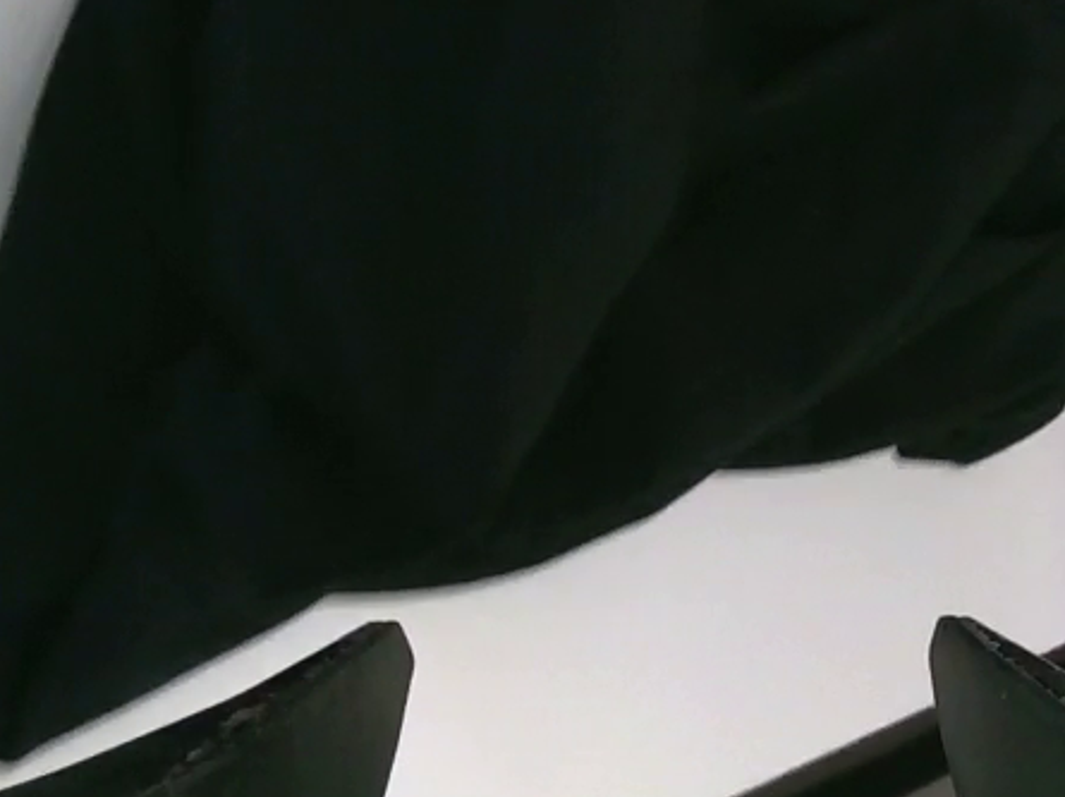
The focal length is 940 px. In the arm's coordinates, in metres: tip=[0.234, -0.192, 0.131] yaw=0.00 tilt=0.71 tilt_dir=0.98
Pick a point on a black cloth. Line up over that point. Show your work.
Black cloth: pixel (410, 264)
Where the gripper would land: (507, 507)
Offset right in the picture: about -0.019 m
Offset up in the picture: about 0.057 m
Picture right, in the arm's axes = (cos(yaw), sin(yaw)) = (cos(0.00), sin(0.00)) = (1.000, 0.000)
Picture up, in the arm's axes = (-sin(yaw), cos(yaw)) = (0.000, 1.000)
Move = offset right * picture right + offset up * picture up = -0.019 * (1.000, 0.000) + 0.057 * (0.000, 1.000) = (-0.019, 0.057) m
Target = tip + move = (0.234, -0.192) + (-0.019, 0.057) = (0.215, -0.135) m
Distance to move = sqrt((-0.019)^2 + 0.057^2) = 0.060 m
Lined up to begin with (within 0.02 m)? 0.060 >= 0.02, so no
